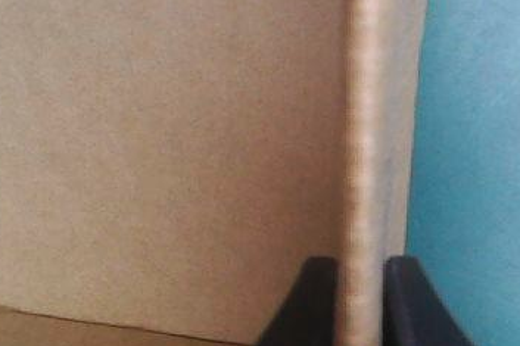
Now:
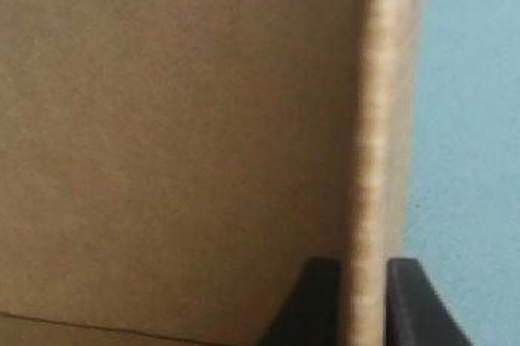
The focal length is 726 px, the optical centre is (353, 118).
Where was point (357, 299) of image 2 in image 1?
moved
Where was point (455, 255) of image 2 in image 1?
out of view
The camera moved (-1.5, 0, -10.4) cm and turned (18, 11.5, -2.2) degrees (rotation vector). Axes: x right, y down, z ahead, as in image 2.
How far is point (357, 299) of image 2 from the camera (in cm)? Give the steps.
Same point in image 1: it moved, so can't triangulate
Depth by eye ≈ 9.2 cm
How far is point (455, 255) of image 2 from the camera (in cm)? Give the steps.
Same point in image 1: out of view, so can't triangulate
Depth by eye ≈ 36.5 cm
